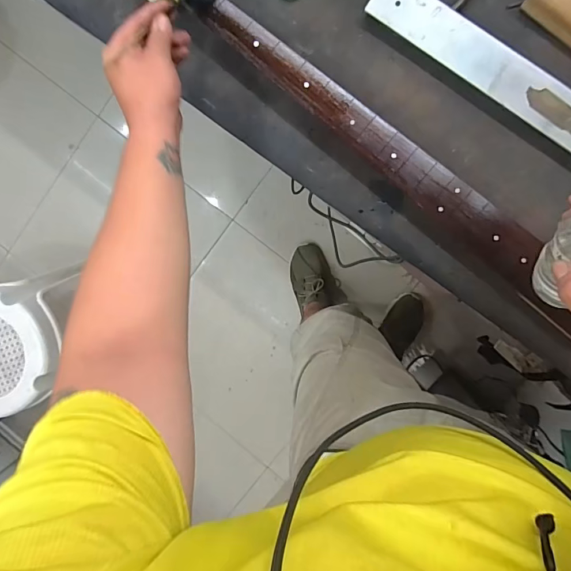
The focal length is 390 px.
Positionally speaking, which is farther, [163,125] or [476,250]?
[476,250]

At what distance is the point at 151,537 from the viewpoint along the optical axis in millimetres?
229

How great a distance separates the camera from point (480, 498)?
30.5 centimetres

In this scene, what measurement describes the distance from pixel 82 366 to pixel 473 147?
1.643 feet

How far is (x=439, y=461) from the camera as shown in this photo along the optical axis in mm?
342

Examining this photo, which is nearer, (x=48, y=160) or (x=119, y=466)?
(x=119, y=466)

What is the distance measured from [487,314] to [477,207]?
14.8cm

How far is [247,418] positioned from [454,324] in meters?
0.796

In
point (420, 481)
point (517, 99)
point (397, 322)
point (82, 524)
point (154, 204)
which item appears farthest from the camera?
point (397, 322)

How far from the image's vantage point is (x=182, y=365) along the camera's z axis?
1.195ft

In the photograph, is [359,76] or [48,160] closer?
[359,76]

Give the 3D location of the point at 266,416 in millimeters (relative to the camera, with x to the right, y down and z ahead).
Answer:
(-67, 406, 1356)

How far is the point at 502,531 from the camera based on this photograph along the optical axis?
27.9 cm

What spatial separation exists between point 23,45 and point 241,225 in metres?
0.947

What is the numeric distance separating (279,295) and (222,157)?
49.4cm

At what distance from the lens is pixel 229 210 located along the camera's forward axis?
1278 millimetres

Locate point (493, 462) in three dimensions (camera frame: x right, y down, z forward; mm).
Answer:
(167, 137, 351)

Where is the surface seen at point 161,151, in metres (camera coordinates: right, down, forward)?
(-0.128, -0.140, 0.379)

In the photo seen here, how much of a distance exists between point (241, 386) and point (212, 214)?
587 mm

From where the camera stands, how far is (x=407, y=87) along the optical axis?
0.473 m

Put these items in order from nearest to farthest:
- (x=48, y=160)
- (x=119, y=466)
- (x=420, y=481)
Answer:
(x=119, y=466)
(x=420, y=481)
(x=48, y=160)

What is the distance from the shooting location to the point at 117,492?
0.237 metres

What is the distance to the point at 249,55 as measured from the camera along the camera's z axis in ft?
1.463
